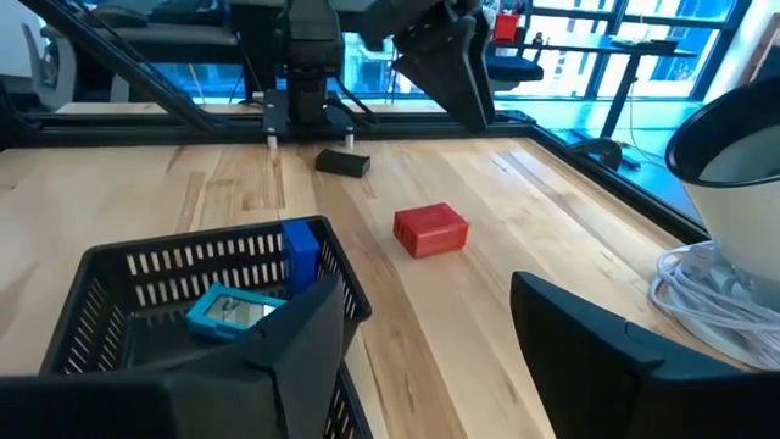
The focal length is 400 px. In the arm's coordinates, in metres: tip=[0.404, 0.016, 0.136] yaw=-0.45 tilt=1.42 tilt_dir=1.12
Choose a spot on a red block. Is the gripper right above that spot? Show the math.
Red block: at (429, 227)
Spot straight below the gripper: below the picture
Error right in the picture ≈ 0.022 m
Error up in the picture ≈ 0.219 m
Picture right, in the arm's axes = (cos(yaw), sin(yaw)) = (cos(-0.45), sin(-0.45)) = (0.900, -0.435)
Picture up, in the arm's axes = (-sin(yaw), cos(yaw)) = (0.435, 0.900)
Move = error right · picture right + error up · picture up = 0.022 · (0.900, -0.435) + 0.219 · (0.435, 0.900) = (0.115, 0.188) m
Target = tip + move = (0.404, 0.016) + (0.115, 0.188) = (0.519, 0.204) m
Length of the move = √(0.115² + 0.188²) = 0.220 m
Lined up (within 0.02 m)? 0.220 ≥ 0.02, so no
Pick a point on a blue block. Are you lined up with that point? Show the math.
Blue block: at (301, 245)
Spot straight below the gripper: below the picture
Error right in the picture ≈ -0.069 m
Error up in the picture ≈ 0.124 m
Picture right, in the arm's axes = (cos(yaw), sin(yaw)) = (cos(-0.45), sin(-0.45)) = (0.900, -0.435)
Picture up, in the arm's axes = (-sin(yaw), cos(yaw)) = (0.435, 0.900)
Move = error right · picture right + error up · picture up = -0.069 · (0.900, -0.435) + 0.124 · (0.435, 0.900) = (-0.008, 0.142) m
Target = tip + move = (0.404, 0.016) + (-0.008, 0.142) = (0.396, 0.158) m
Length of the move = √((-0.008)² + 0.142²) = 0.142 m
Lined up (within 0.02 m)? 0.142 ≥ 0.02, so no
